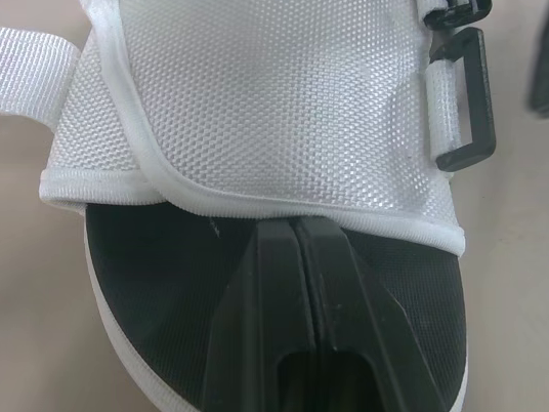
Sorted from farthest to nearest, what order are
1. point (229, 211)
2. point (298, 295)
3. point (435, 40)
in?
point (435, 40)
point (229, 211)
point (298, 295)

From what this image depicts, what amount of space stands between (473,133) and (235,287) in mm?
73

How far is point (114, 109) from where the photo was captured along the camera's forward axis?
0.103 m

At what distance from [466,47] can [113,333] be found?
11.5 cm

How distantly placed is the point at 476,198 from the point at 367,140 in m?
0.055

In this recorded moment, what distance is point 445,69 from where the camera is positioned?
11.1 centimetres

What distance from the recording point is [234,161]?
92 mm

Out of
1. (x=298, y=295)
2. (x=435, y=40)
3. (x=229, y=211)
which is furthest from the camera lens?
(x=435, y=40)

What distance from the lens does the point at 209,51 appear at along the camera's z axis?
0.340 feet

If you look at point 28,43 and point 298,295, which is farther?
point 28,43

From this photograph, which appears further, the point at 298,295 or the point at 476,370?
the point at 476,370

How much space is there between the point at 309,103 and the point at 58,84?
76 mm

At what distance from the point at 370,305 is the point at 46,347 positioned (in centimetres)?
9.0

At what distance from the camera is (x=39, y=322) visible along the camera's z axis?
0.109 meters

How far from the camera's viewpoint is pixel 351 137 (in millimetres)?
98

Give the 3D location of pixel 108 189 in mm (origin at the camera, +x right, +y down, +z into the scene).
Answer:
(-41, -4, 97)

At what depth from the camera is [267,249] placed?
0.070 meters

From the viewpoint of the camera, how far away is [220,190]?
90 millimetres

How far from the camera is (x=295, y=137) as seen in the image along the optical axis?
0.309 ft

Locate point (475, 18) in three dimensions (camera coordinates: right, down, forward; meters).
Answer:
(0.058, -0.054, 0.118)

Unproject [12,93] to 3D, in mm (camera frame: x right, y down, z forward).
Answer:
(-75, -32, 112)

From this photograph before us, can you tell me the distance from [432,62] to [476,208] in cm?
4.8

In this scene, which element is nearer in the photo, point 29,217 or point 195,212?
point 195,212
